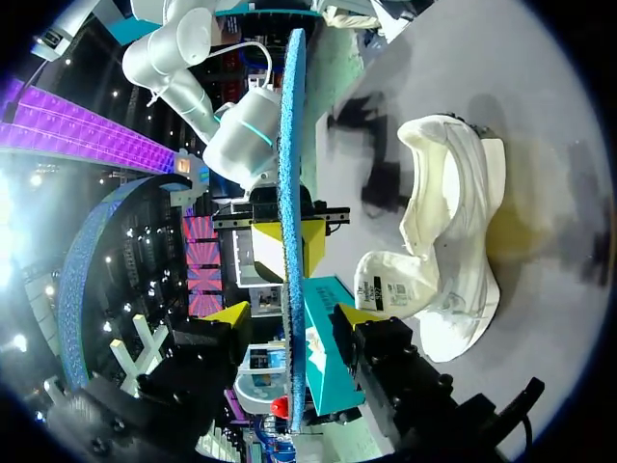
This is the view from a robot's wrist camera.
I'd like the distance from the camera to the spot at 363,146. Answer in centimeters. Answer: It's roughly 45 centimeters from the lens.
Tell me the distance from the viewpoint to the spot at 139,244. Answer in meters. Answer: 4.66 meters from the camera.
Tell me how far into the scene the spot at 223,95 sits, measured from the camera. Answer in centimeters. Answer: About 516 centimeters.
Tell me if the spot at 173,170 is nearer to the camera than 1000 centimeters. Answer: yes
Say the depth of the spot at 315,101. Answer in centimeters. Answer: It's roughly 322 centimeters from the lens.
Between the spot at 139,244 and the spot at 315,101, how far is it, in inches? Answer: The distance is about 235 inches.
